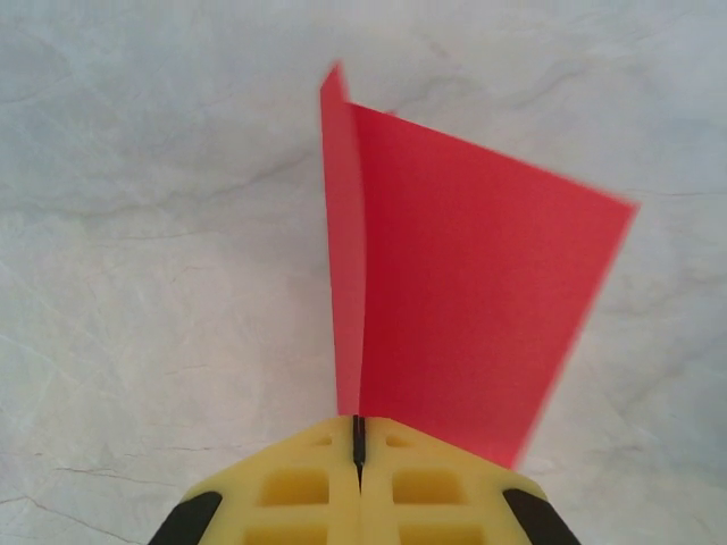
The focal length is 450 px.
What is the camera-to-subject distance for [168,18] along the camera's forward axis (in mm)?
192

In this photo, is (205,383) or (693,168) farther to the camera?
(693,168)

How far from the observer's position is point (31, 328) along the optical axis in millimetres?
183

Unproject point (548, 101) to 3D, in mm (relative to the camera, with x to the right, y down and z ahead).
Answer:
(88, -79, 204)

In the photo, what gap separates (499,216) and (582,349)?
0.071 m

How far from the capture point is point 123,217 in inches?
7.38

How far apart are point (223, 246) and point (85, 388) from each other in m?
0.082

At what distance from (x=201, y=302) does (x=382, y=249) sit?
8.0 centimetres

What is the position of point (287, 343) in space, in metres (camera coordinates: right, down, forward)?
(-0.029, 0.030, 0.191)

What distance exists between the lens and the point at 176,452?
18.5cm

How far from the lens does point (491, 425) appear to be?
19.6cm

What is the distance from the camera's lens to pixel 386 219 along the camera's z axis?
0.196 meters

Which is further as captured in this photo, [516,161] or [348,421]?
[516,161]

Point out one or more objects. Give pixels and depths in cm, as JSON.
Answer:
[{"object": "paper plane", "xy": [453, 307], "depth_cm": 19.7}]

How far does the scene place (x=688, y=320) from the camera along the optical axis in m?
0.204

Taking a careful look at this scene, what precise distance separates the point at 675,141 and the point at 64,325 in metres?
0.285

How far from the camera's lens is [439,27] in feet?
0.660

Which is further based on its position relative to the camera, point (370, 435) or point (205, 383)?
point (205, 383)
